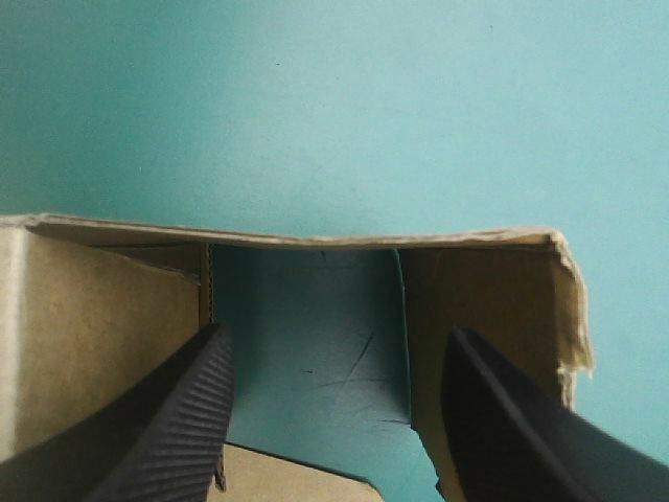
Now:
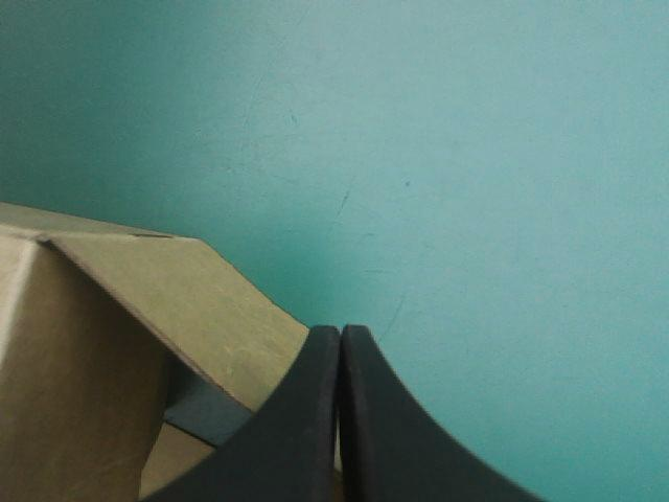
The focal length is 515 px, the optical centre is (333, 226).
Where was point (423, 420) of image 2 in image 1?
on the gripper
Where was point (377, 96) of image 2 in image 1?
[412, 232]
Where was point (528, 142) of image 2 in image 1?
hidden
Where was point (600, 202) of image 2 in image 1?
[639, 361]
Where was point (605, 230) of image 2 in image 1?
[642, 392]
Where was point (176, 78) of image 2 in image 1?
[203, 199]
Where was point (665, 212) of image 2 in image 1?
out of view
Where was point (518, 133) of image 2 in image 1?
hidden
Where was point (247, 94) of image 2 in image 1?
[276, 220]
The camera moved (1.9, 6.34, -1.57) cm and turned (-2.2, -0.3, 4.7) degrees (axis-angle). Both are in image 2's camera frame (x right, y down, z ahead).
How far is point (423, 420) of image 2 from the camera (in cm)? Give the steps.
Match in image 1: it moves with the camera, so can't triangulate
Estimated depth ≈ 8.0 cm
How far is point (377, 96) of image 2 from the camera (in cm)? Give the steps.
Match in image 1: (412, 232)
Lens distortion: small
With the camera's turn undone = (412, 232) rotated by (2.2, 0.3, -4.7) degrees = (414, 206)
Shift in y = 206 - 96 = 110 px
Pixels from centre = 206 - 226 = -20 px
Depth = (focal length * move down - pixels from centre * move ahead) / shift = (515 * 6.34 - (-20) * (-1.57)) / 110 = (3265.1 - 31.4) / 110 = 3233.7 / 110 = 29.4 cm
